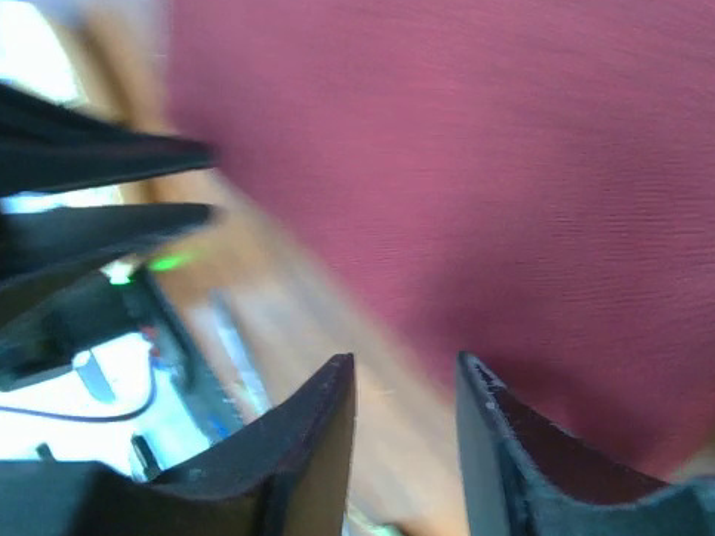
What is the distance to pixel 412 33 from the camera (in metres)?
0.142

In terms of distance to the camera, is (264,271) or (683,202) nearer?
(683,202)

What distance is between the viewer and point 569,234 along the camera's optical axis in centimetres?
12.5

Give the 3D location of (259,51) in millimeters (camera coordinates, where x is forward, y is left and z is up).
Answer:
(202, 32, 73)

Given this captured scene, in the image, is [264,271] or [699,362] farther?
[264,271]

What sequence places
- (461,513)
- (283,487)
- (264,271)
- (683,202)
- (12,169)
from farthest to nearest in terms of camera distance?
(264,271) > (461,513) > (12,169) > (683,202) > (283,487)

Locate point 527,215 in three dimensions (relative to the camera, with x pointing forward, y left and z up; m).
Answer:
(0.133, -0.039, 0.012)

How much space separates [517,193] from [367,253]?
6.7 cm

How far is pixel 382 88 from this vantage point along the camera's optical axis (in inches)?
6.22

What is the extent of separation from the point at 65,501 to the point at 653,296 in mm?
110

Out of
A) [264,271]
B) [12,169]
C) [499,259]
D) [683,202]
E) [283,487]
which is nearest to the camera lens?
[283,487]

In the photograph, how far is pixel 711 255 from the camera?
10.1 centimetres

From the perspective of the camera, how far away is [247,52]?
0.208 metres

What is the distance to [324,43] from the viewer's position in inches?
6.75

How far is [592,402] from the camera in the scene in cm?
13.3

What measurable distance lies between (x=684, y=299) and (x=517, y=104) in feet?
0.176

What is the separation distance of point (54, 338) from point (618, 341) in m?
0.457

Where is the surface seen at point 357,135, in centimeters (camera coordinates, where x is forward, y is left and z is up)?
(17.4, 0.0, 3.9)

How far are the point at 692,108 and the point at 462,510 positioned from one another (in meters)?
0.169

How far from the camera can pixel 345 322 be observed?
0.237 m

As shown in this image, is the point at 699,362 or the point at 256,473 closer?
the point at 256,473

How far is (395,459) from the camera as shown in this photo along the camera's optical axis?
0.246 m

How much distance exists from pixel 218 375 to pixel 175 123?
0.712 feet
